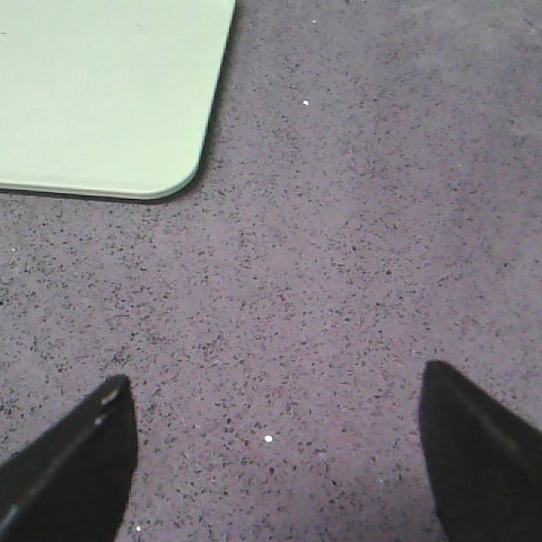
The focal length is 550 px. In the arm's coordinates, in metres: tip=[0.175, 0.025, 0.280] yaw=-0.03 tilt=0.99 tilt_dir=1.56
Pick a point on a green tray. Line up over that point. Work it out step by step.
Green tray: at (61, 90)
Where the gripper would land: below the image
Error right in the image ≈ -0.174 m
Error up in the image ≈ 0.324 m
Image right, in the arm's axes = (cos(yaw), sin(yaw)) = (cos(-0.03), sin(-0.03)) = (1.000, -0.030)
Image up, in the arm's axes = (-sin(yaw), cos(yaw)) = (0.030, 1.000)
Move = error right · image right + error up · image up = -0.174 · (1.000, -0.030) + 0.324 · (0.030, 1.000) = (-0.164, 0.329) m
New position = tip + move = (0.175, 0.025) + (-0.164, 0.329) = (0.011, 0.354) m
Distance to move = √((-0.164)² + 0.329²) = 0.368 m
Lined up before the move (within 0.02 m)? 0.368 ≥ 0.02, so no
